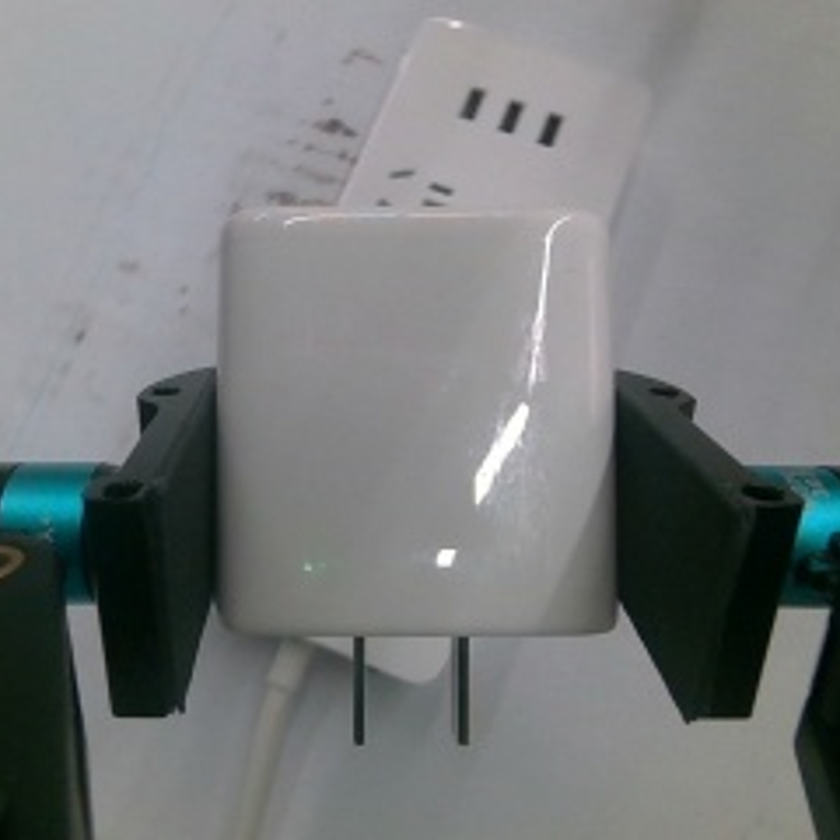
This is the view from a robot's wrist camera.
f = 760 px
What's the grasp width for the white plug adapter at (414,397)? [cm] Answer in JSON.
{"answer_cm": 4.9}

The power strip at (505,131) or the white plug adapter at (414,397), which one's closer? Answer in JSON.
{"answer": "white plug adapter"}

